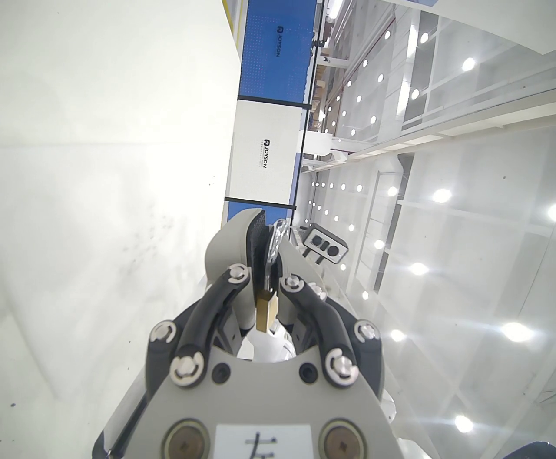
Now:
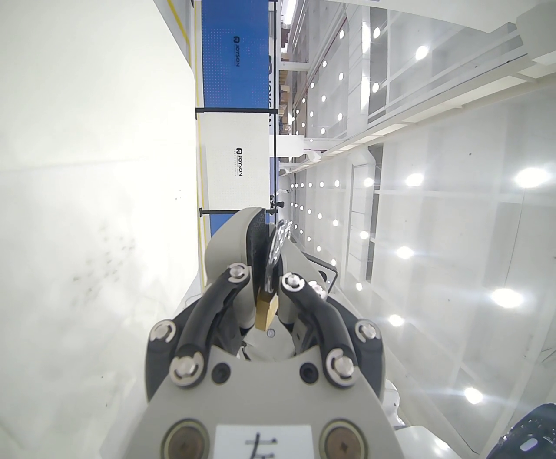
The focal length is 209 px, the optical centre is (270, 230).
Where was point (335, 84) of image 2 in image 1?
[373, 85]
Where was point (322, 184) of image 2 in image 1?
[343, 186]
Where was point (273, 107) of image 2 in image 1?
[306, 102]
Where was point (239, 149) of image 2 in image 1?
[266, 141]
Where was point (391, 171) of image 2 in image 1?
[418, 183]
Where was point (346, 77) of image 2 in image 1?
[386, 79]
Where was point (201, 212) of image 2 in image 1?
[225, 198]
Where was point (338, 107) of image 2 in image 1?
[373, 110]
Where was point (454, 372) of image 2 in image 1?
[448, 397]
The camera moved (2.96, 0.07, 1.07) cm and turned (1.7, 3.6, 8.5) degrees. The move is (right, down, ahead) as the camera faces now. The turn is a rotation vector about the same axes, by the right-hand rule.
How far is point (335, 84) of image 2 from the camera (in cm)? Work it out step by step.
In image 1: (373, 85)
Lens distortion: too large to triangulate
Depth ≈ 611.0 cm
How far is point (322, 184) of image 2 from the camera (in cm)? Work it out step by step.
In image 1: (343, 186)
Lens distortion: small
Corrected for the turn = (343, 186) rotated by (-1.7, -3.6, -8.5) degrees = (322, 184)
Shift in x = 322 − 322 = 0 px, too small to triangulate
Depth ≈ 748.6 cm
